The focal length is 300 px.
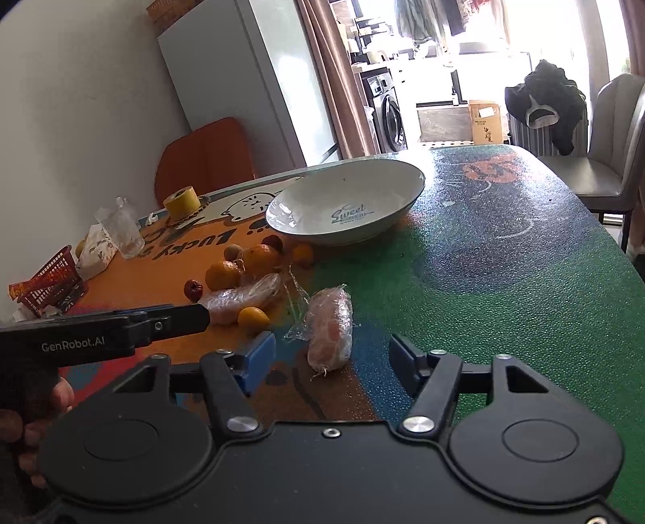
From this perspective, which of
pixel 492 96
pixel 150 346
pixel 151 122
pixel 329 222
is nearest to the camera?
pixel 150 346

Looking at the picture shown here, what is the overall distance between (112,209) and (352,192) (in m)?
0.463

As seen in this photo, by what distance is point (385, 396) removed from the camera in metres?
0.182

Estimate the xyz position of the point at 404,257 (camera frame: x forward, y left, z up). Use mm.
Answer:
(291, -73, 8)

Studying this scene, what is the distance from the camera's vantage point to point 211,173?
3.602 feet

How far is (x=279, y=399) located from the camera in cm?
20.1

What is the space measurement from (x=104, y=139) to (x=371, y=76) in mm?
1534

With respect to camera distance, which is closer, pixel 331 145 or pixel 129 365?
pixel 129 365

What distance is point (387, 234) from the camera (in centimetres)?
33.0

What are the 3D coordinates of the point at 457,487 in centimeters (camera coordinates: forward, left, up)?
(3.7, -2.2, -3.8)

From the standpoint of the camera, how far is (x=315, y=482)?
0.137 ft

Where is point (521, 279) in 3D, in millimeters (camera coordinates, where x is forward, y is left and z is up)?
(221, -163, -11)

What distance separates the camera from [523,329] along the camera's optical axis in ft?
0.605

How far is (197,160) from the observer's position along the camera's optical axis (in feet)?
3.579

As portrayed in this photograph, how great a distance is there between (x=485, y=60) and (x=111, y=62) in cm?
279.8

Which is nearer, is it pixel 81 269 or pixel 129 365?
pixel 129 365

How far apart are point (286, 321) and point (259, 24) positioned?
107.4 centimetres

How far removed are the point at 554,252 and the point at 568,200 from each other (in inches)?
4.74

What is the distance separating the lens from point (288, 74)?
38.11 inches

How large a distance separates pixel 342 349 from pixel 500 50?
2.881 m

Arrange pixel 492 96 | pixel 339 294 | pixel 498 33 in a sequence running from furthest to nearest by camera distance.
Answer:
pixel 492 96 > pixel 498 33 > pixel 339 294

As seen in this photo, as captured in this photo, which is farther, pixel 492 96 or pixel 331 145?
pixel 492 96

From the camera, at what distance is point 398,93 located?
2.061 meters
